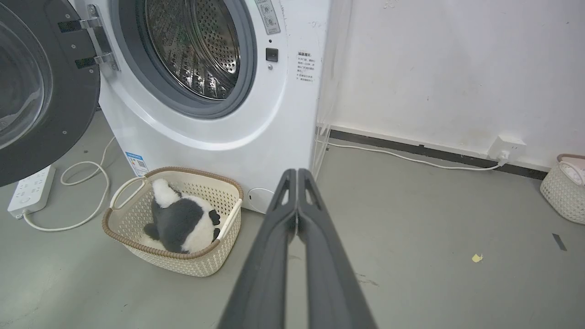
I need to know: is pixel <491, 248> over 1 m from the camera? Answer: nope
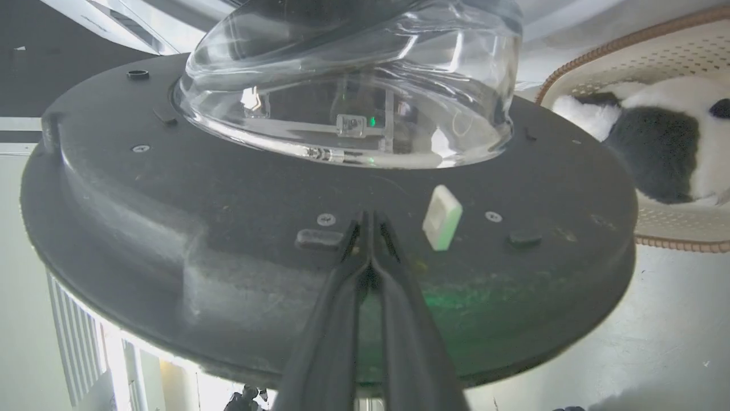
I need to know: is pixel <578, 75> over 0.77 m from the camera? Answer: nope
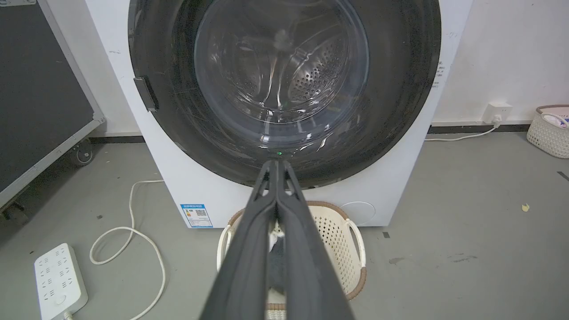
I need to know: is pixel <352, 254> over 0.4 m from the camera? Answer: yep
